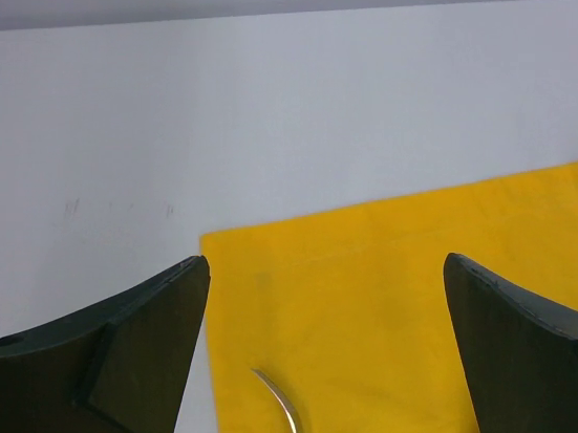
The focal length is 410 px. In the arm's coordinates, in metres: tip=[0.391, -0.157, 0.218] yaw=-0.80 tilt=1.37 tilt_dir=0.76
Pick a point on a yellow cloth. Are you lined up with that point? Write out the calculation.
Yellow cloth: at (327, 301)
Going straight down, the gripper lands at: (321, 356)
Offset right in the image ~ 0.005 m
Offset up in the image ~ 0.044 m
Image right, in the arm's axes = (cos(yaw), sin(yaw)) = (cos(-0.80), sin(-0.80)) = (0.697, -0.717)
Image up, in the arm's axes = (-sin(yaw), cos(yaw)) = (0.717, 0.697)
Move = offset right * image right + offset up * image up = 0.005 * (0.697, -0.717) + 0.044 * (0.717, 0.697) = (0.035, 0.027) m
Goal = tip + move = (0.391, -0.157) + (0.035, 0.027) = (0.426, -0.130) m
Distance to move = sqrt(0.035**2 + 0.027**2) = 0.044 m
Lined up (within 0.02 m)? 0.044 >= 0.02, so no
